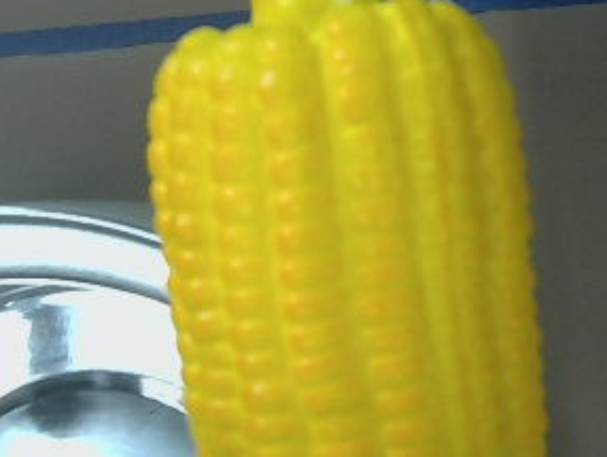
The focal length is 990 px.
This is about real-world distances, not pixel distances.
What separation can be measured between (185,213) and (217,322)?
16mm

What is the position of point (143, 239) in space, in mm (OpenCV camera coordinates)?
(-35, 2, 218)

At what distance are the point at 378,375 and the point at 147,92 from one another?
0.230m

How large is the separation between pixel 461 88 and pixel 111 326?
0.193m

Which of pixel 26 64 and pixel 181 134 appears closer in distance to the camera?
pixel 181 134

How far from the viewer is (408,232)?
0.130 metres

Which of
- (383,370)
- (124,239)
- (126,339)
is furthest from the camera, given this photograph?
(126,339)

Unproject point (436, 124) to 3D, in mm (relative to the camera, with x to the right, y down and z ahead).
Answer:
(18, -14, 131)

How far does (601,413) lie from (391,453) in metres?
0.230

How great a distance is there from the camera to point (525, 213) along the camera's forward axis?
0.143 metres

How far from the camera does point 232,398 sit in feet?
0.445

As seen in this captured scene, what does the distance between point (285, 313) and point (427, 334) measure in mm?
19

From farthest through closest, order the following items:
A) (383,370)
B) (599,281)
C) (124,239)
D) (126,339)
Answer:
(599,281) > (126,339) > (124,239) > (383,370)

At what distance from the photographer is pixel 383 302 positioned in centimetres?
13.0

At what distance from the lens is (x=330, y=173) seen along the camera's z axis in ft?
0.423

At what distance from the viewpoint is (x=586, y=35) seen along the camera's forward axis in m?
0.336

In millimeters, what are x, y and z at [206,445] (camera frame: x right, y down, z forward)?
(-14, 31, 140)

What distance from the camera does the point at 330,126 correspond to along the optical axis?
0.423 ft

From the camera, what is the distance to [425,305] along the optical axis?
0.131 meters

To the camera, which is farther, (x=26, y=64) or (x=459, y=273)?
(x=26, y=64)

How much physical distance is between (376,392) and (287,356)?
1.3cm

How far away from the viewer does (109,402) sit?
1.033 feet
